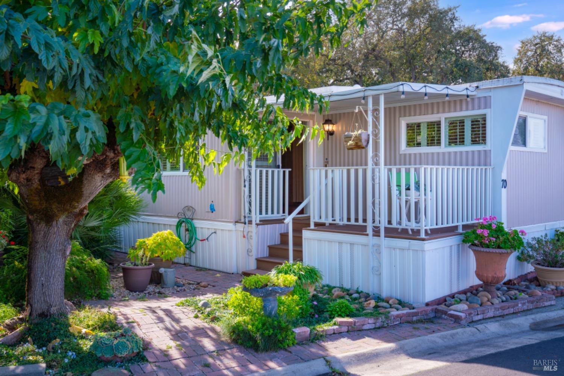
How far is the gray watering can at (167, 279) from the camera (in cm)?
826.6
